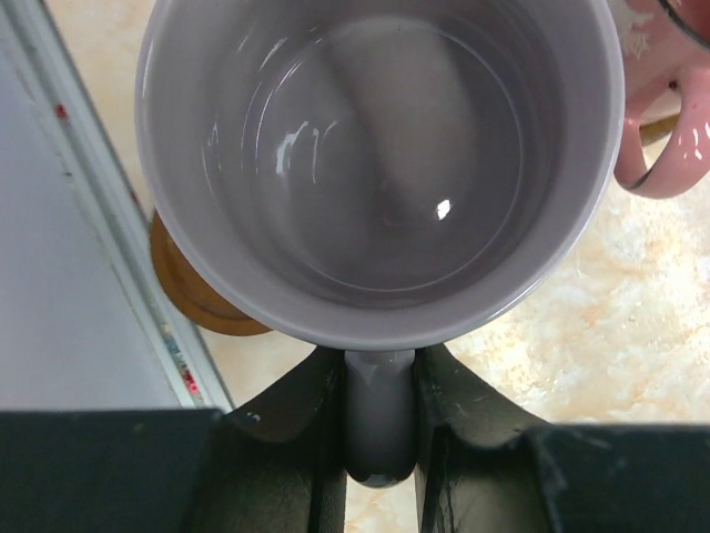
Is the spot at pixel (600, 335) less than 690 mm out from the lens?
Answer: yes
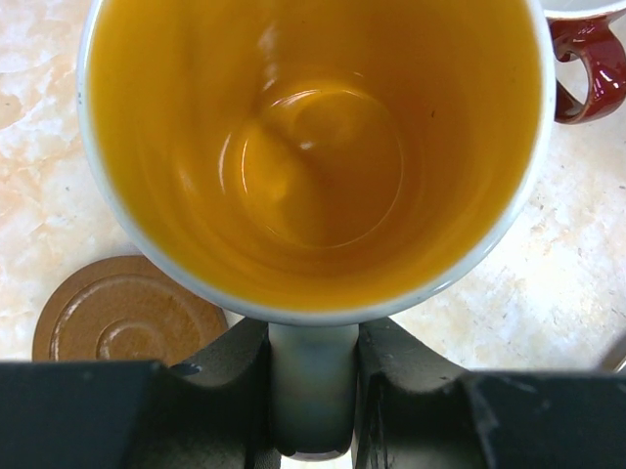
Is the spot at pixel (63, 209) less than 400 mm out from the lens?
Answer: yes
